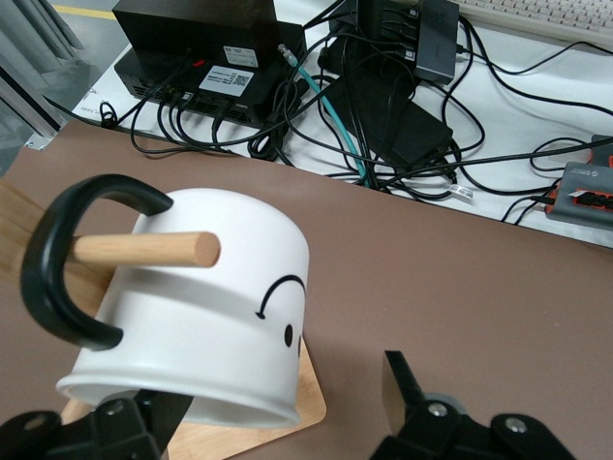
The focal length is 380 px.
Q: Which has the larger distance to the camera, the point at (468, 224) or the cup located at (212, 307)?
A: The point at (468, 224)
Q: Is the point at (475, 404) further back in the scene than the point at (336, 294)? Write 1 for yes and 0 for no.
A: 0
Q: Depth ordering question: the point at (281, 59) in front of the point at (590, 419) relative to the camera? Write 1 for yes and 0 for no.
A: 0
